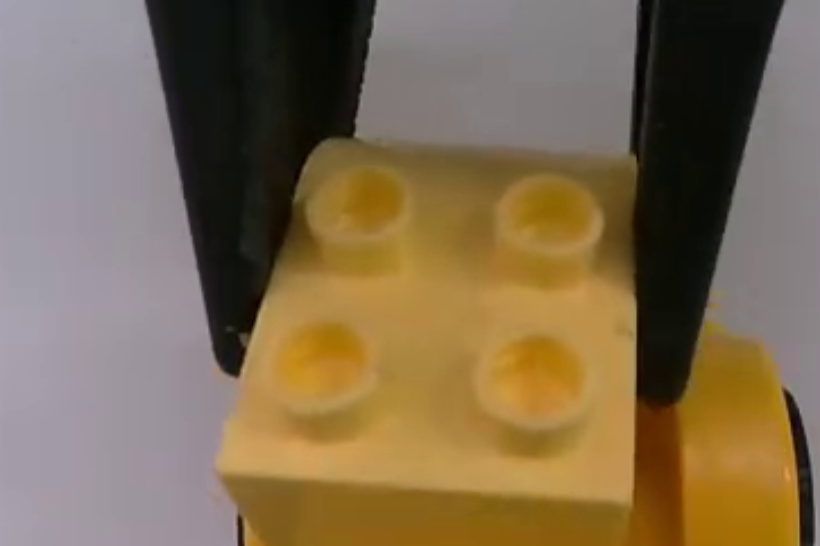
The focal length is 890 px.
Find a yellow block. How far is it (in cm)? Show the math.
Position in the image: (431, 424)
Edge pixels: (249, 351), (634, 373)
Size in the image = √((634 − 249)² + (373 − 351)²) = 386 px
Actual size ≈ 3.1 cm
Distance = focal length × actual size ÷ size in the image = 890 × 3.1 ÷ 386 = 7.1 cm
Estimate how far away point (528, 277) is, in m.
0.074
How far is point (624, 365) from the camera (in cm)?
7.0
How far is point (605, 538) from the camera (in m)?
0.069
